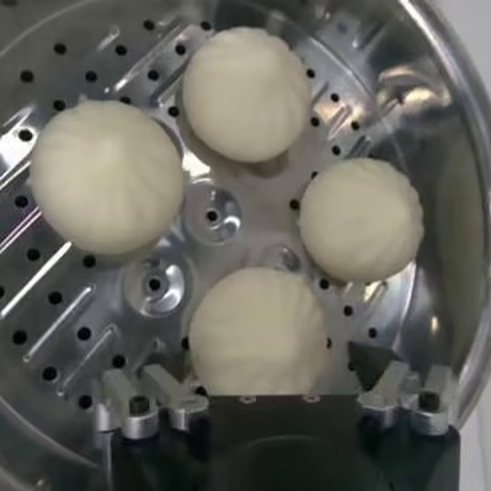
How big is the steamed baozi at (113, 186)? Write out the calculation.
Actual size: about 7.4 cm
Endpoints: (62, 110), (151, 241)
Size in pixels = sqrt((151 - 62)^2 + (241 - 110)^2) = 158 px
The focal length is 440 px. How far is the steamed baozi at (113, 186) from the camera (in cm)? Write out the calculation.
Distance = focal length * actual size / size in pixels = 440 * 7.4 / 158 = 20.6 cm
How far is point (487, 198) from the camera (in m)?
0.234
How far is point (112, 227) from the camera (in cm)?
20.4
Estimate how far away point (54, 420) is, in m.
0.211
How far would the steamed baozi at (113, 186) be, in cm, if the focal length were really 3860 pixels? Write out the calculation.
Distance = focal length * actual size / size in pixels = 3860 * 7.4 / 158 = 180.8 cm
